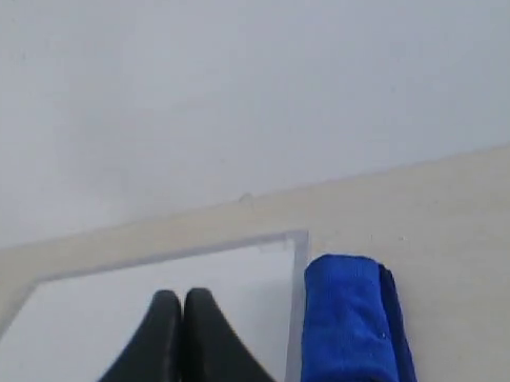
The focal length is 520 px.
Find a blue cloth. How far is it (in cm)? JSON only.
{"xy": [354, 337], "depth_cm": 40.6}
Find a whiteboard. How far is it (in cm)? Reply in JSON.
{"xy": [115, 316], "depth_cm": 61.1}
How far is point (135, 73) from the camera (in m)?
0.65
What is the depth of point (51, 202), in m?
0.80
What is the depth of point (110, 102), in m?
0.68
